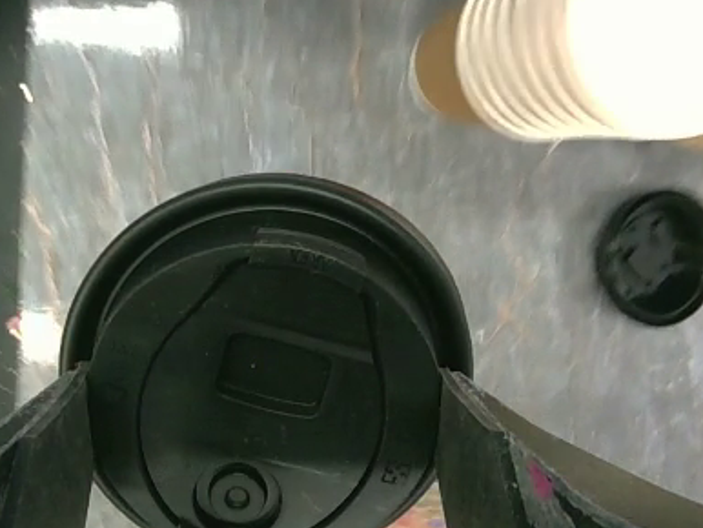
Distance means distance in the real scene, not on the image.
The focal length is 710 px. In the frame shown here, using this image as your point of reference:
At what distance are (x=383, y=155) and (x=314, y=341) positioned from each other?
301 millimetres

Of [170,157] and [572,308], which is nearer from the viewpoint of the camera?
[170,157]

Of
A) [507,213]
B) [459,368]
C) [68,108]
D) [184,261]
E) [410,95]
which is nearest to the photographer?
[184,261]

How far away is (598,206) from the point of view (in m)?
0.484

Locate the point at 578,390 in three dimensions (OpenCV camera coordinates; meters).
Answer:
(0.153, 0.086, 0.500)

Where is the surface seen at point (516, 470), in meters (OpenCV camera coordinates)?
(0.022, 0.028, 0.100)

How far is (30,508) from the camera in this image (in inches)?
3.82

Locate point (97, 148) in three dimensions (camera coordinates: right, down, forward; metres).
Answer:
(-0.139, -0.063, 0.379)

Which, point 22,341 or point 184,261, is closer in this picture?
point 184,261

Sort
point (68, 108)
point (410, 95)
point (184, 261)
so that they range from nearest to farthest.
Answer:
point (184, 261), point (68, 108), point (410, 95)

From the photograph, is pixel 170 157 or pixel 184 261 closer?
pixel 184 261

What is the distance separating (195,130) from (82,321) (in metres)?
0.262

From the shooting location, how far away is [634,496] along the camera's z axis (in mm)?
86

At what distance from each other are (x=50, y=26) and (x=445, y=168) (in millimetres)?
240

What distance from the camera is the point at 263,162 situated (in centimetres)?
41.0

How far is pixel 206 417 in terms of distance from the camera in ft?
0.472

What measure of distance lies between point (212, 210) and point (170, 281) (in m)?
0.020

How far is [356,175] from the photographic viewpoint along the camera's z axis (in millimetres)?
429

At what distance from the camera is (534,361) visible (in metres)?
0.486

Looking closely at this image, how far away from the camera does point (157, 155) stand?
39.0cm

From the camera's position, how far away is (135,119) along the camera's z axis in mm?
384

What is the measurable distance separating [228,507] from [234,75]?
297mm

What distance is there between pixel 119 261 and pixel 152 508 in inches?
2.13
